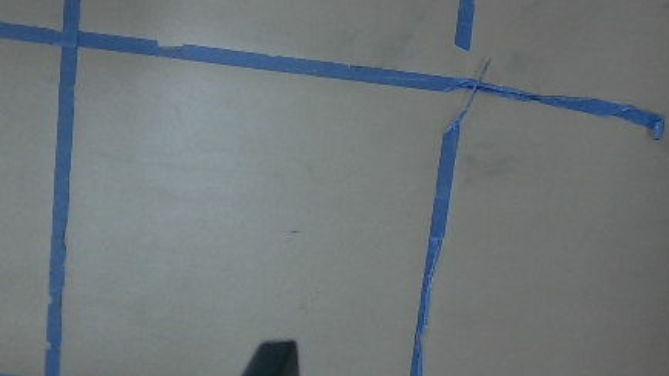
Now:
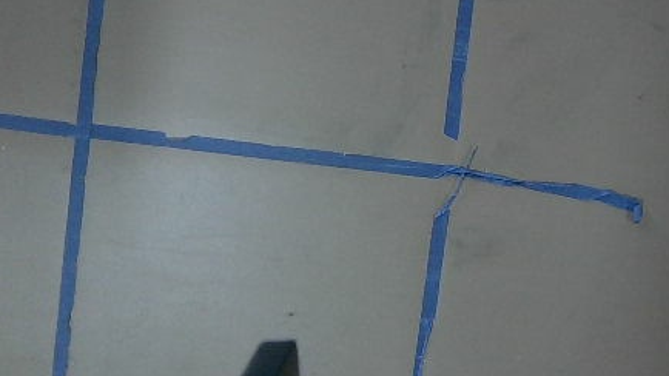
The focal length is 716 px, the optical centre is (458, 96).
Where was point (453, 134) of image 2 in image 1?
[465, 45]
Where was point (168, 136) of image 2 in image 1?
[160, 45]
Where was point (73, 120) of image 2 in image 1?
[58, 27]
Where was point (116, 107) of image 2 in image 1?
[104, 13]
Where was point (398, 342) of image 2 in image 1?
[406, 262]
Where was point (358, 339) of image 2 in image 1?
[364, 258]
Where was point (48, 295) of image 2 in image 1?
[41, 211]
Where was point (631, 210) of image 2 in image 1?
[651, 127]
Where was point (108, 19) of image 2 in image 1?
out of view
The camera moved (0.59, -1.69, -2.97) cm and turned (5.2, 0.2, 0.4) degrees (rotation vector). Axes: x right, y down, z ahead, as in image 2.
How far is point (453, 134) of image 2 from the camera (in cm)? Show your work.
In image 1: (465, 45)
Lens distortion: small
Corrected for the turn = (465, 45) rotated by (-5.2, -0.2, -0.4) degrees = (462, 110)
Disparity in y = 110 - 134 = -24 px
Pixels from centre = 110 - 96 = 14 px
Depth = (focal length × move down - pixels from centre × move ahead) / disparity = (716 × (-1.69) - 14 × (-2.97)) / (-24) = (-1210.04 - (-41.58)) / (-24) = -1168.46 / (-24) = 48.7 cm
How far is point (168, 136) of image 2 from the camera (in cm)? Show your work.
In image 1: (160, 45)
Lens distortion: small
Corrected for the turn = (160, 45) rotated by (-5.2, -0.2, -0.4) degrees = (158, 112)
Disparity in y = 112 - 136 = -24 px
Pixels from centre = 112 - 96 = 16 px
Depth = (focal length × move down - pixels from centre × move ahead) / disparity = (716 × (-1.69) - 16 × (-2.97)) / (-24) = (-1210.04 - (-47.52)) / (-24) = -1162.52 / (-24) = 48.4 cm
